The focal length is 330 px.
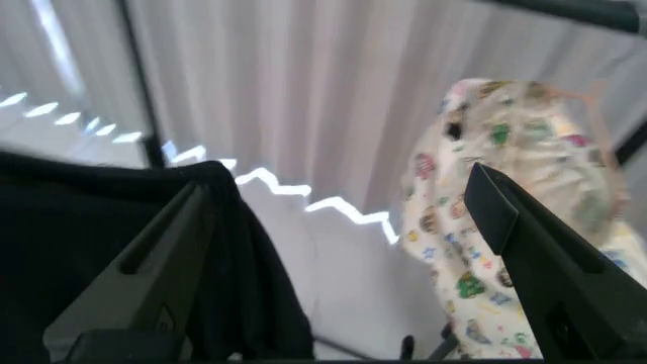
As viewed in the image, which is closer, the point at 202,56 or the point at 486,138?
the point at 486,138

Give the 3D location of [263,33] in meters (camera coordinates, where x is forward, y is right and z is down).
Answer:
(1.004, -0.178, -0.453)

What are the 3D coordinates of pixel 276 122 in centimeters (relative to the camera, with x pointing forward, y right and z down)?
(123.1, -16.8, -22.0)

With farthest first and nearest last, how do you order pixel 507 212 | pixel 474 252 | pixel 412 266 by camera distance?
pixel 412 266 → pixel 474 252 → pixel 507 212

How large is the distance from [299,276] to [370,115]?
67.1 centimetres

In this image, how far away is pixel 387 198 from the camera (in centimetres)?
129.1

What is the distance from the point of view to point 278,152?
1.329 metres

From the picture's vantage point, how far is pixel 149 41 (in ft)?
3.855

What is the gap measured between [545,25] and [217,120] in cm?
110.6

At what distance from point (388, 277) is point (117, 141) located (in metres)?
1.452

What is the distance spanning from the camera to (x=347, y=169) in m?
1.266

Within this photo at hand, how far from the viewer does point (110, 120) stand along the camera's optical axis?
158.6 cm

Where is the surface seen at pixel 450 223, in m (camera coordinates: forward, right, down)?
(0.563, 0.222, 0.073)

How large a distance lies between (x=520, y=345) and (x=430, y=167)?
1.037 ft

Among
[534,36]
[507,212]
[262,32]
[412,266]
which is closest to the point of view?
[507,212]

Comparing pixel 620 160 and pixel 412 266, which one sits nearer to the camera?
pixel 620 160

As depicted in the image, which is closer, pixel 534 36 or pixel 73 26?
pixel 534 36

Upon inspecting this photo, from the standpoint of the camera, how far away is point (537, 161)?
0.412 metres

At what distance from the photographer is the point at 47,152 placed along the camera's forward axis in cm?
153.3

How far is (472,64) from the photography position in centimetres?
85.9

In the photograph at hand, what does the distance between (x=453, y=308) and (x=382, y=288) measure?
0.749 metres

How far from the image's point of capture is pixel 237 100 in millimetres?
1227

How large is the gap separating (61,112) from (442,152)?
1.950 metres
